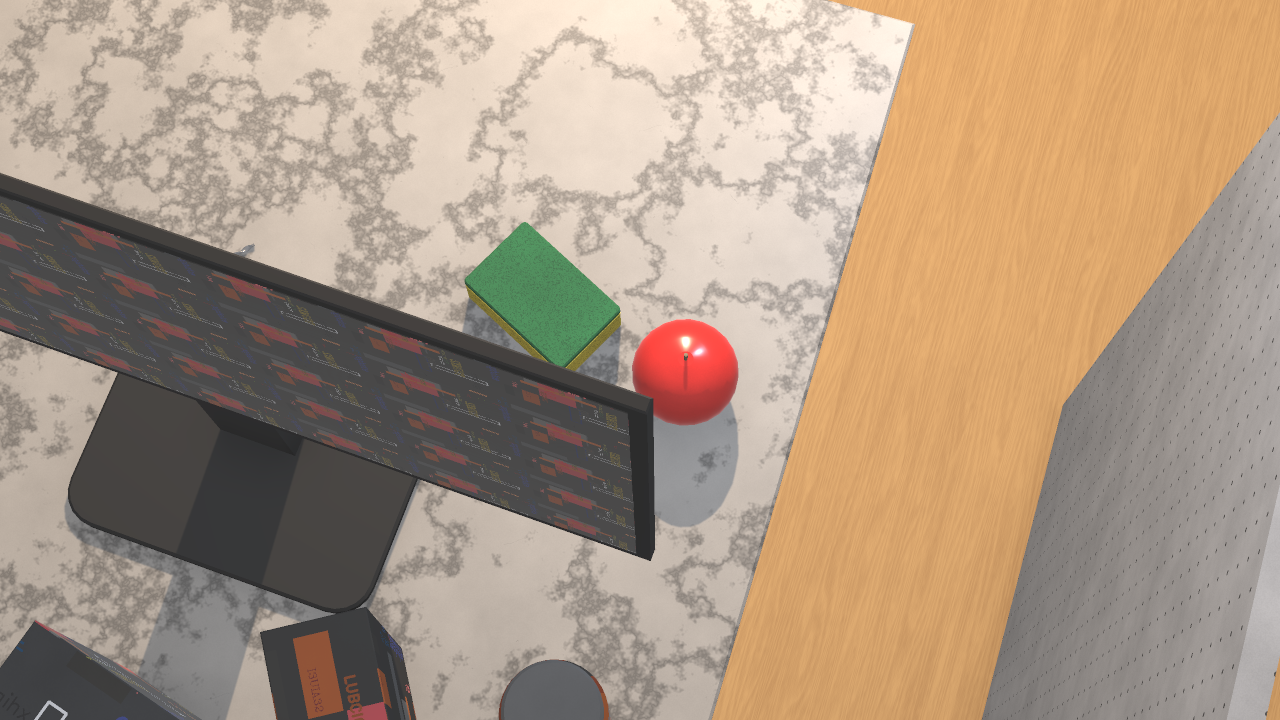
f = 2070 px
The z-distance from the camera to the sponge near (543, 300) is 1.4 meters.
The 3D distance between the monitor near (308, 389) and the sponge near (543, 300) comes to 0.3 meters.
The monitor near (308, 389) lies at roughly 1.1 meters from the camera.
The camera sees the point at (723, 400) at a depth of 1.4 meters.
The Euclidean distance from the point at (78, 523) to the point at (808, 338) measures 0.5 meters.
In this image, the depth of the point at (808, 338) is roughly 1.4 meters.
